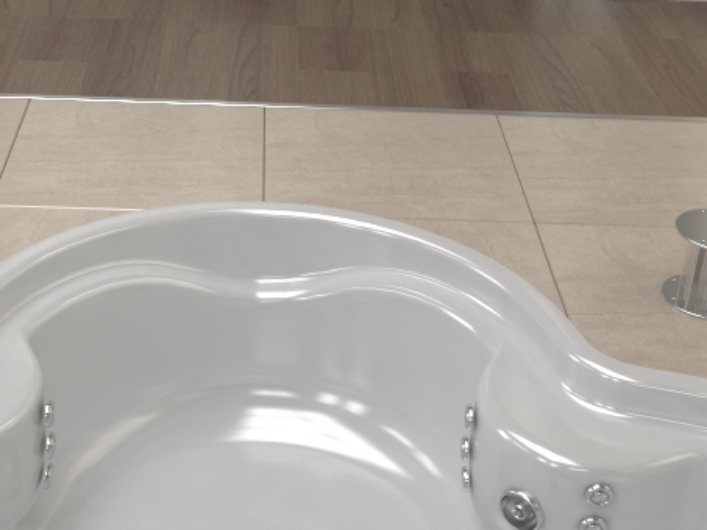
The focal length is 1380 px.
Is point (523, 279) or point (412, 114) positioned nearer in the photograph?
point (523, 279)

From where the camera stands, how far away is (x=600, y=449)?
206 centimetres

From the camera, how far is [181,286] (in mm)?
2477

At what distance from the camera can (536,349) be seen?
2.27m

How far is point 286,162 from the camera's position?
272 centimetres

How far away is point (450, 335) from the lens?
2.40m

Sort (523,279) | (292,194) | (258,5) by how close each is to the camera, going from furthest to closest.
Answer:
(258,5), (292,194), (523,279)

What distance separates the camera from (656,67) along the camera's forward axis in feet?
10.8

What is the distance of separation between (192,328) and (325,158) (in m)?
0.46

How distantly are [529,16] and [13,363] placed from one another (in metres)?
1.90

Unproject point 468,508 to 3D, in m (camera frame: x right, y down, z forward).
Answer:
(0.20, 0.42, 2.39)

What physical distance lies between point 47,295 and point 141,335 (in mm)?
220

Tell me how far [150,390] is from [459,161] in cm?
77

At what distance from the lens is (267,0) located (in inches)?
140

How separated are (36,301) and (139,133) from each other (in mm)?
601

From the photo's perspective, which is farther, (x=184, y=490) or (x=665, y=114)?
(x=665, y=114)

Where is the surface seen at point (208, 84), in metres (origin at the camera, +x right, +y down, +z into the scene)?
(-0.32, -0.40, 3.04)

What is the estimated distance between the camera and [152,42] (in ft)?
10.6

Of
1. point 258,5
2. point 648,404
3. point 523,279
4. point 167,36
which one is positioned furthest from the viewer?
point 258,5

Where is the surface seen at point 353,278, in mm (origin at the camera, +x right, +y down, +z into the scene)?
(-1, 24, 2506)

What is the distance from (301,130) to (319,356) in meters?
0.54

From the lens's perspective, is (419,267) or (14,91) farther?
(14,91)

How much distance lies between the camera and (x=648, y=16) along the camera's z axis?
361cm
